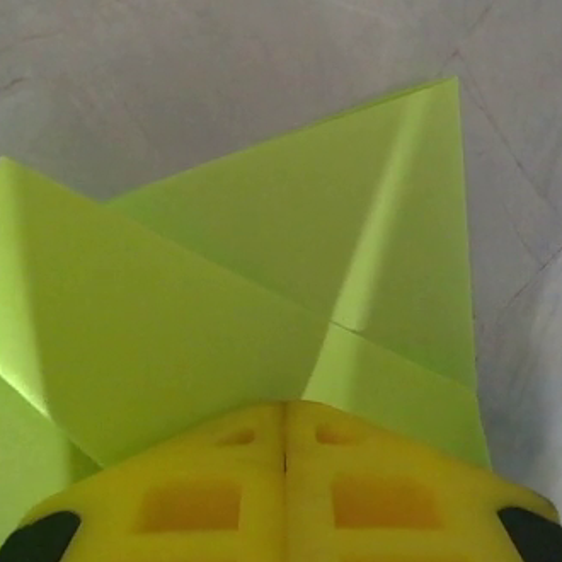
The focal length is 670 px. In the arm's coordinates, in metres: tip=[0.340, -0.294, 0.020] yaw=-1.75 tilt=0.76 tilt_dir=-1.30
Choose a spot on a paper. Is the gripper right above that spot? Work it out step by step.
Paper: at (203, 288)
Spot straight below the gripper: (273, 432)
Gap right in the picture ~ -0.013 m
Gap up in the picture ~ 0.024 m
Picture right, in the arm's axes = (cos(yaw), sin(yaw)) = (cos(-1.75), sin(-1.75)) = (-0.178, -0.984)
Picture up, in the arm's axes = (-sin(yaw), cos(yaw)) = (0.984, -0.178)
Move = gap right * picture right + gap up * picture up = -0.013 * (-0.178, -0.984) + 0.024 * (0.984, -0.178) = (0.026, 0.009) m
Target = tip + move = (0.340, -0.294) + (0.026, 0.009) = (0.366, -0.285) m
Length of the move = sqrt(0.026**2 + 0.009**2) = 0.028 m
Lined up (within 0.02 m)? 0.028 >= 0.02, so no
